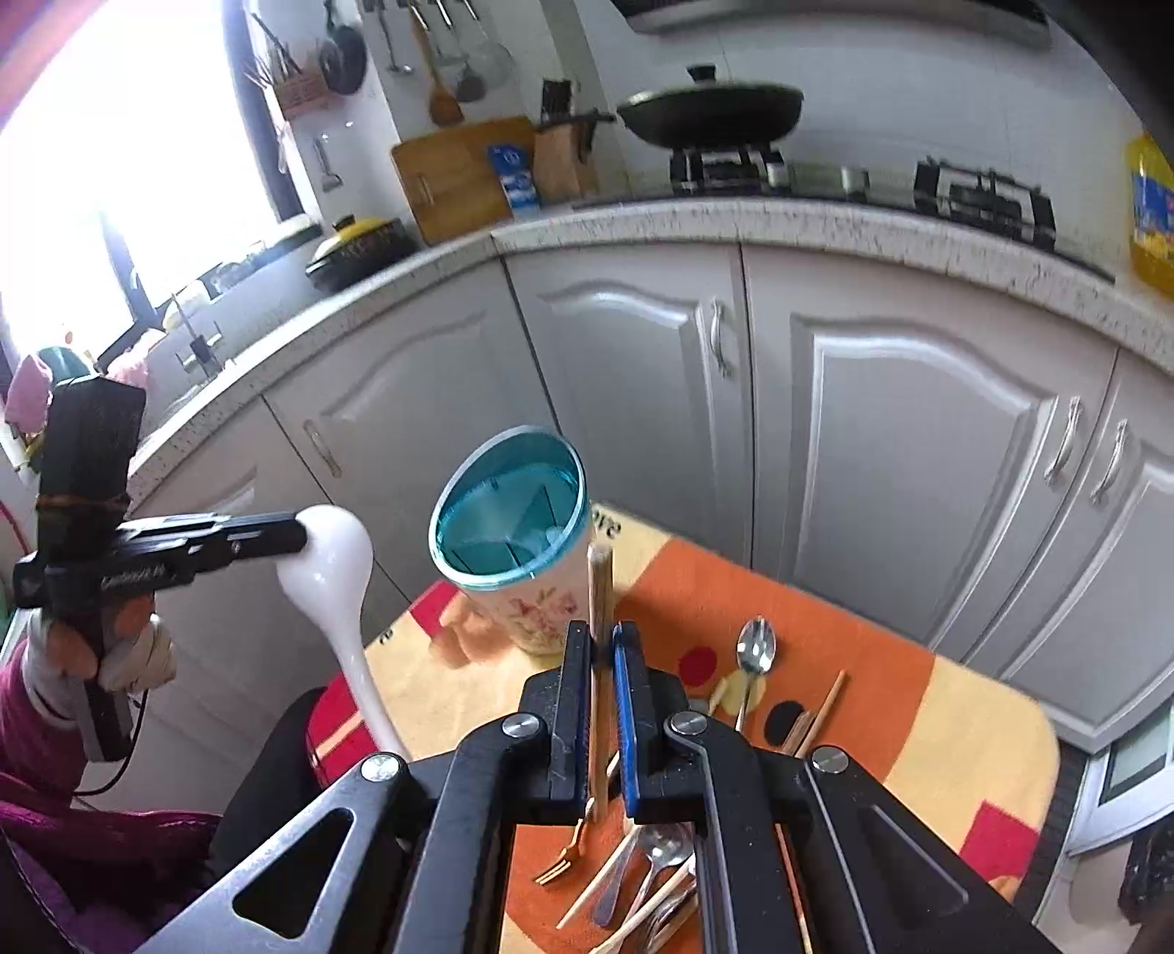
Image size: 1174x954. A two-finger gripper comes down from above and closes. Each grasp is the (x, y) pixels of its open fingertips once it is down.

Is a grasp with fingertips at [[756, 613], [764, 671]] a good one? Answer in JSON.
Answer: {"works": false, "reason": "slips"}

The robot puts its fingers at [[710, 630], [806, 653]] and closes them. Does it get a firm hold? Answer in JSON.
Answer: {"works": true}

